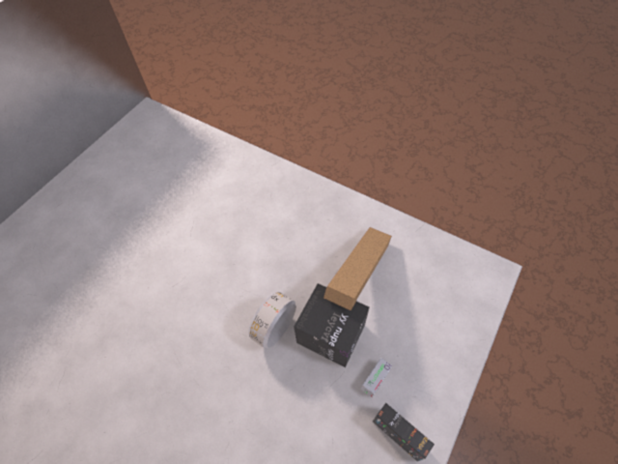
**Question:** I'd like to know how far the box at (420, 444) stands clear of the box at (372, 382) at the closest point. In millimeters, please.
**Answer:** 20

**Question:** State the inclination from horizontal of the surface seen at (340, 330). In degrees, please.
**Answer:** 0

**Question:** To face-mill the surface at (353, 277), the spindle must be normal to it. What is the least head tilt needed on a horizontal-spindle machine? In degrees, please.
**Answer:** 63

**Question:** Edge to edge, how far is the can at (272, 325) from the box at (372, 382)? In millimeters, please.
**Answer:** 147

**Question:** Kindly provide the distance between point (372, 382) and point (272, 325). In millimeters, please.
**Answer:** 168

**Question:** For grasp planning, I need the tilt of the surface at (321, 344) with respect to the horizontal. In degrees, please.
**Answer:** 89

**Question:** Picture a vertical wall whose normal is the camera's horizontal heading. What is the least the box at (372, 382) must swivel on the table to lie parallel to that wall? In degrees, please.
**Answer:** 52

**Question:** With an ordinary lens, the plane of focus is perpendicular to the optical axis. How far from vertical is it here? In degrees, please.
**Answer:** 58

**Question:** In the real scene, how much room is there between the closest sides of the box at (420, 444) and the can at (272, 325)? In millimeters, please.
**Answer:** 183

